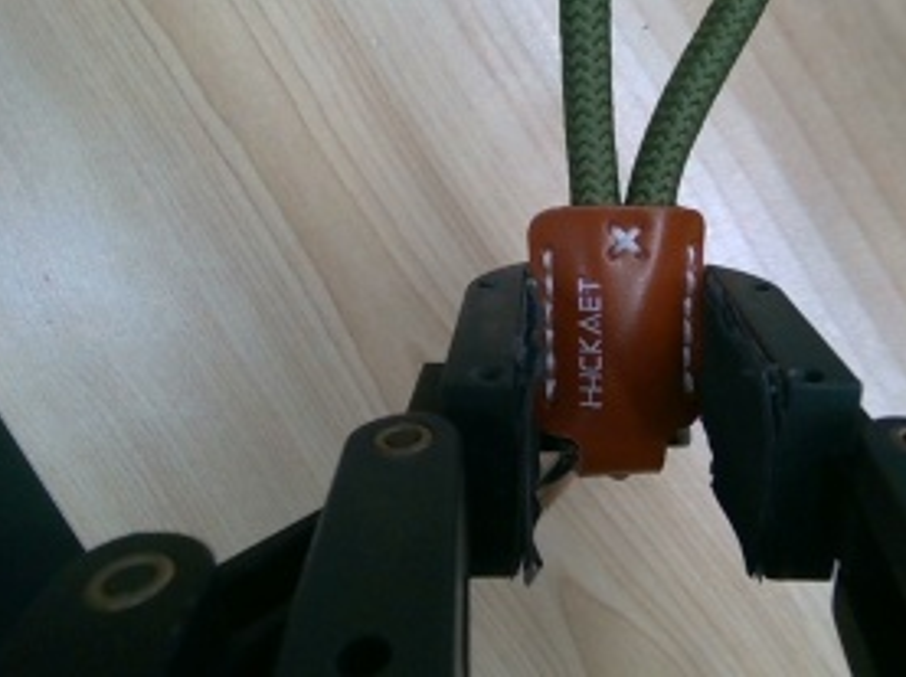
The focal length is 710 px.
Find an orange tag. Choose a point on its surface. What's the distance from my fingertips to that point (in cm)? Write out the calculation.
Where the fingertips would meet: pixel (614, 325), depth ≈ 11.2 cm
Orange tag: pixel (613, 253), depth ≈ 9.3 cm
Forward = object depth - fingertip depth = 9.3 - 11.2 = -1.9 cm
Right of the fingertips ≈ -0.2 cm
Down from the fingertips ≈ -1.0 cm
Total distance = sqrt(forward^2 + right^2 + down^2) = sqrt((-1.9)^2 + (-0.2)^2 + (-1.0)^2) = 2.2 cm
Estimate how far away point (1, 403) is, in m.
0.185
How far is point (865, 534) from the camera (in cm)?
7.1
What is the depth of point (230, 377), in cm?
18.8
